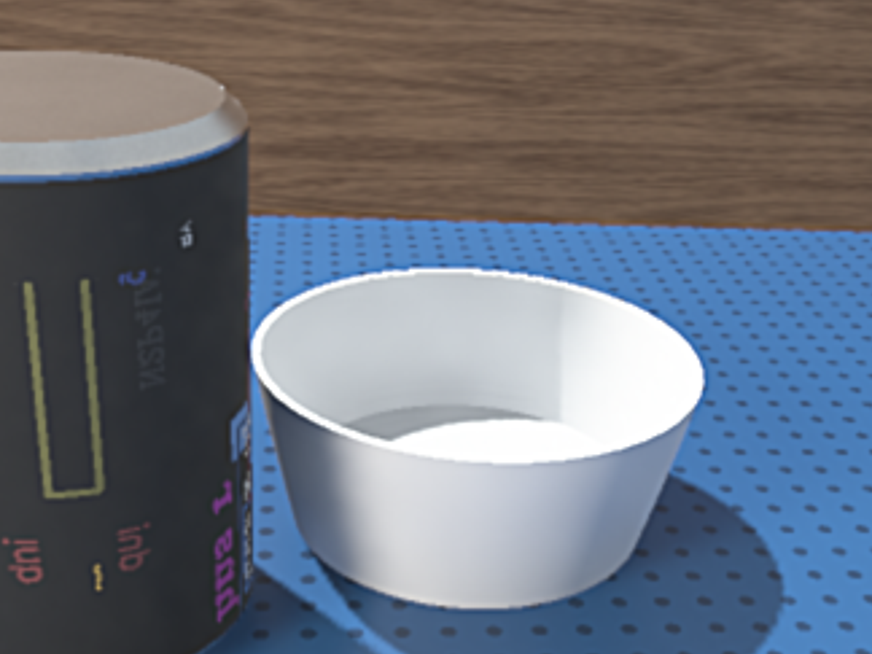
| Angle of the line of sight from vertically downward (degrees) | 66 |
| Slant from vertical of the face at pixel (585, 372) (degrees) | 12 |
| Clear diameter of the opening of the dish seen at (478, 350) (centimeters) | 10.3 |
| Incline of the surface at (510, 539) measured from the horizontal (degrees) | 77 |
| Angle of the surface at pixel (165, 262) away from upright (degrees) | 0 |
